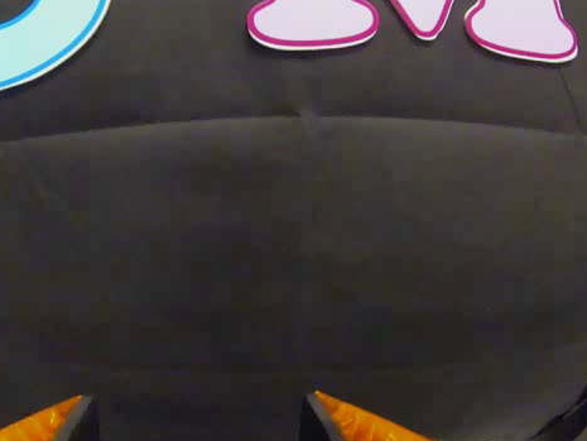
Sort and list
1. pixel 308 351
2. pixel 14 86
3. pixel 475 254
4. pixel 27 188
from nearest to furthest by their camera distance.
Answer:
pixel 14 86, pixel 27 188, pixel 475 254, pixel 308 351

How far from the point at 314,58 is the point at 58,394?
673 millimetres

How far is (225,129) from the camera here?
36.7 cm

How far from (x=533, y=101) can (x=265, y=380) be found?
20.37 inches

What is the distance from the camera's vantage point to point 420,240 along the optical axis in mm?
435

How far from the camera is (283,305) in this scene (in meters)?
0.466

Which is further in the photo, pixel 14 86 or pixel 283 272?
pixel 283 272

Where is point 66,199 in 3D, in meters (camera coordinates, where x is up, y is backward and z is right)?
(0.029, -0.384, -0.234)

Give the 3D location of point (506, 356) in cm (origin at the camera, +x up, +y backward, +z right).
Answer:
(-22.3, -54.2, 33.9)

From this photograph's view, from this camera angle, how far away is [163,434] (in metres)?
0.605

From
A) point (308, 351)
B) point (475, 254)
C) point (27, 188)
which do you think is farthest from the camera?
point (308, 351)

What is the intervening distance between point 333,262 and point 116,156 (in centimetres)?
25.5

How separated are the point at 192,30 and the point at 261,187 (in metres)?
0.181

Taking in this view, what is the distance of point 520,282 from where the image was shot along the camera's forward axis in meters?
0.473

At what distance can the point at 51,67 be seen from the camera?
31.8cm

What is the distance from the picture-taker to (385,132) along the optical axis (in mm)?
378

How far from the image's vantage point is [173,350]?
0.495 metres

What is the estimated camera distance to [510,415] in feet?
2.089

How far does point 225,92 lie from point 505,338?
514mm

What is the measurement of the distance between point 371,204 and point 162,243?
22.1cm

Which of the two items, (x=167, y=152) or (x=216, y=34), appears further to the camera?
(x=167, y=152)

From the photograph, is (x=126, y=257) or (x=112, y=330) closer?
(x=126, y=257)

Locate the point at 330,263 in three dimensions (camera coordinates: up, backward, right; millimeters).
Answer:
(-52, -442, 40)
